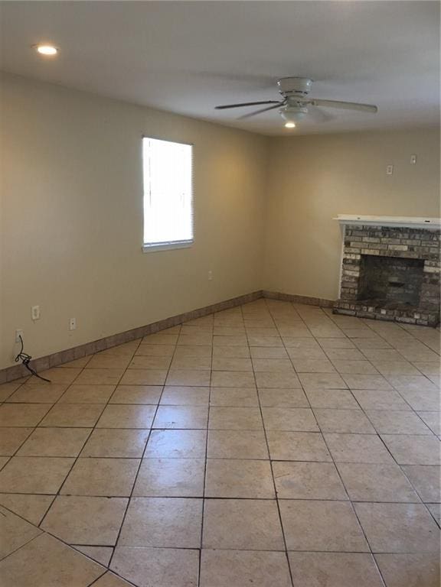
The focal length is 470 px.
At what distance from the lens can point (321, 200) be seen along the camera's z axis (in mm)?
6242

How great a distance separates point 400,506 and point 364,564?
1.56ft

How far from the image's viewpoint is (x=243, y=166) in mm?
6082

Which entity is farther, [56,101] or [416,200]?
[416,200]

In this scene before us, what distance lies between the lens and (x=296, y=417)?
3.16 meters

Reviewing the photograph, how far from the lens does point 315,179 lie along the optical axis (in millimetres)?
6242

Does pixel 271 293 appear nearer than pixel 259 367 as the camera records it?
No

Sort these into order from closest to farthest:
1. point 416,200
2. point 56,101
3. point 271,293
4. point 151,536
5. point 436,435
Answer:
point 151,536, point 436,435, point 56,101, point 416,200, point 271,293

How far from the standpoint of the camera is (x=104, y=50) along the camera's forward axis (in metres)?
2.66

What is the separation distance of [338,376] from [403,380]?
53cm

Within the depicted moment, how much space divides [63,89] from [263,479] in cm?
321

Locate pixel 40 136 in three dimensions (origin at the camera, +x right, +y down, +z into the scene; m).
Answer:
(-1.38, -1.20, 3.55)

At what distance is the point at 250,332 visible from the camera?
5117 mm

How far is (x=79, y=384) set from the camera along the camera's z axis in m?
3.60

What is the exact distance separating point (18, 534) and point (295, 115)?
3099mm

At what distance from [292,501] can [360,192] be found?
458 cm

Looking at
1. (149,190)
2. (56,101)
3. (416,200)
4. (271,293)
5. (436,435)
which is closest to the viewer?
(436,435)

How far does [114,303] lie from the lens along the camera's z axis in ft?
14.6

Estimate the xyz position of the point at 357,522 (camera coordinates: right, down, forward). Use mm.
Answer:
(634, 1058, 2148)

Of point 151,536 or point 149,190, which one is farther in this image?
point 149,190

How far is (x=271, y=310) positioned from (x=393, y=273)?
167 cm

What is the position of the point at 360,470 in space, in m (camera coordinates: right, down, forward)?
(0.77, 0.98, 2.56)

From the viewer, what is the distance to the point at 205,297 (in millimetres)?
5742
